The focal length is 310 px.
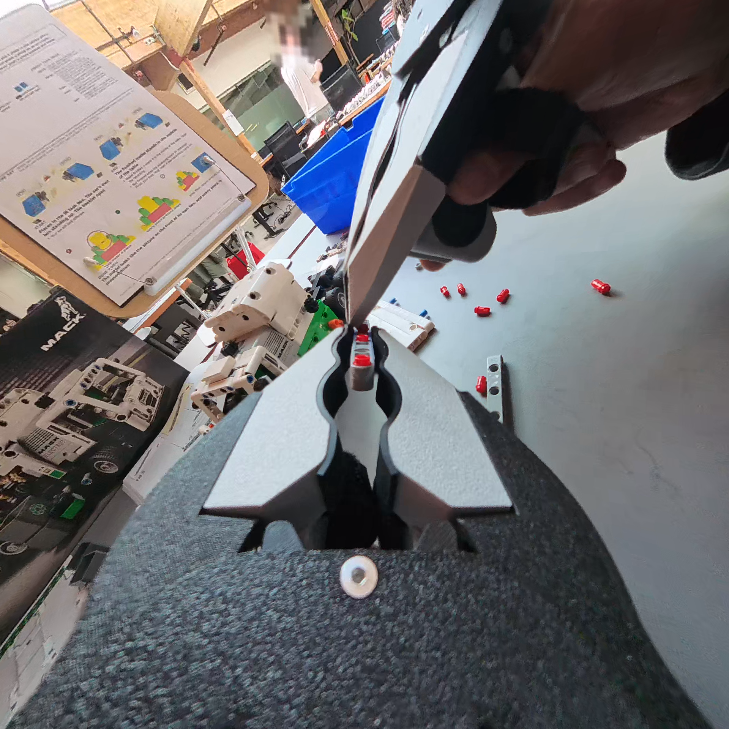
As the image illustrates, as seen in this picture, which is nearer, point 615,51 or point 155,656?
point 155,656

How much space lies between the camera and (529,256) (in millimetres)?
232

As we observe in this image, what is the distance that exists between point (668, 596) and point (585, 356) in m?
0.103

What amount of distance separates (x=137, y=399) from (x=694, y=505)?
1.680ft

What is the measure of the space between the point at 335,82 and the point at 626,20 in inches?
176.45

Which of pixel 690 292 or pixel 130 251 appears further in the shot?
pixel 130 251

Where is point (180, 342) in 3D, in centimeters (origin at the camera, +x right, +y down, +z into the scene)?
(-129.7, -15.4, 215.7)

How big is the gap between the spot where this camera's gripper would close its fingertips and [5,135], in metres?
0.659

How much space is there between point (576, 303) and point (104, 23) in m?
8.092

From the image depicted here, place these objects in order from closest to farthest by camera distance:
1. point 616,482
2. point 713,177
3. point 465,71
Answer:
1. point 465,71
2. point 616,482
3. point 713,177

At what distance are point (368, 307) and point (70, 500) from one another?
448 millimetres

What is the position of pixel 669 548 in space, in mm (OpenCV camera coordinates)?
(105, 63, 105)

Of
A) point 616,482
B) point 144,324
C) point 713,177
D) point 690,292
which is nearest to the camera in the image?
point 616,482

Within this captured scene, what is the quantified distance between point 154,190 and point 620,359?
60.9 cm

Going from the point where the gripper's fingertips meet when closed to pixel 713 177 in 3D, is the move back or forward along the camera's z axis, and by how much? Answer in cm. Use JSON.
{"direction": "forward", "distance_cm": 3.3}

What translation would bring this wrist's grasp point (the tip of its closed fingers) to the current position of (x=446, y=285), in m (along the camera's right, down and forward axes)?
(0.072, -0.055, 0.115)

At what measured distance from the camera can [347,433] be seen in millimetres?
226

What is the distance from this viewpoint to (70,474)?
1.166 feet

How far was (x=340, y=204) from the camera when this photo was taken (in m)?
0.486

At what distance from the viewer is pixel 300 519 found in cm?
6.9

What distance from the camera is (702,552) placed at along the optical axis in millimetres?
101

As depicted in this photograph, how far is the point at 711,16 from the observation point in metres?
0.100

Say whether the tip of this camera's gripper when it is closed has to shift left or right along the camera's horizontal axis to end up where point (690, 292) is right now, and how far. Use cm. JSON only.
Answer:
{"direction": "right", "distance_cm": 16.3}

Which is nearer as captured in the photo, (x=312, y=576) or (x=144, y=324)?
(x=312, y=576)

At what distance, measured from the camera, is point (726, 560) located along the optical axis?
0.318 ft

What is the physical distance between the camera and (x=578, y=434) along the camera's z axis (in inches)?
5.56

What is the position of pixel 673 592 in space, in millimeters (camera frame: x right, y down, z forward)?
(100, 74, 99)
